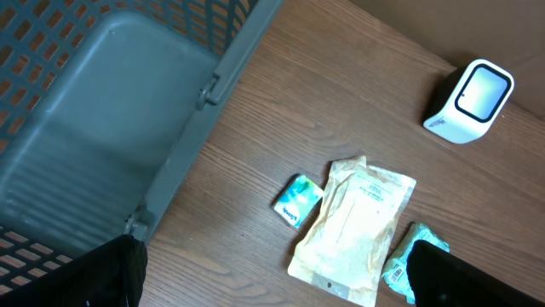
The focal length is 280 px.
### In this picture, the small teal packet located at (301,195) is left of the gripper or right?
right

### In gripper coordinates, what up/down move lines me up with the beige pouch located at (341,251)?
25.7 cm down

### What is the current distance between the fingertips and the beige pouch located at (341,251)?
~37.7 cm

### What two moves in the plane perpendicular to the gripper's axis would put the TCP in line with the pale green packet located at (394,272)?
20.1 cm to the right and 30.4 cm down

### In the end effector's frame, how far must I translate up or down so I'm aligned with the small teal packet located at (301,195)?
18.0 cm down

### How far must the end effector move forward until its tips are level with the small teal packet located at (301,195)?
~29.6 cm

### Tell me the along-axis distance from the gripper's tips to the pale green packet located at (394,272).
~25.3 cm

